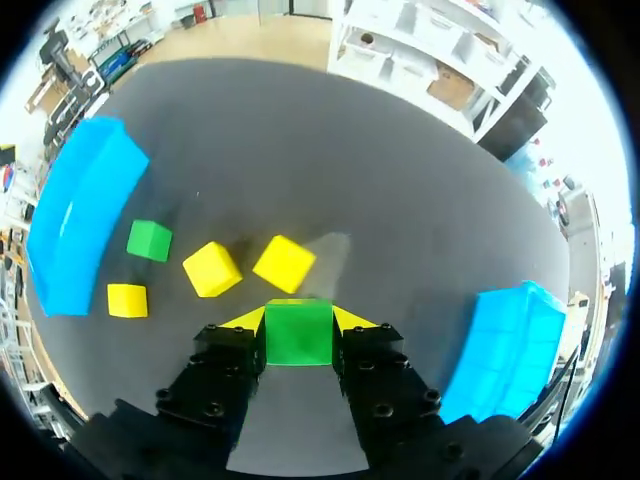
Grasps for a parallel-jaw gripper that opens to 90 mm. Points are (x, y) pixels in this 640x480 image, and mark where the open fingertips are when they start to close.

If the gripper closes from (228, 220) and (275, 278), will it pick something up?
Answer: No

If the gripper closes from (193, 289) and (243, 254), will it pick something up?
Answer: Yes

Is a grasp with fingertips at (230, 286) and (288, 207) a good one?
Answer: No

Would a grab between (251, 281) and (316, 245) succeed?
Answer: Yes

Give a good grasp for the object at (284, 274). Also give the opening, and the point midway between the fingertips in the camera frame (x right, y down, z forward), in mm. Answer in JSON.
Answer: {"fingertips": [[258, 248], [316, 285]], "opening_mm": 53, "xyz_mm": [-16, 25, 158]}

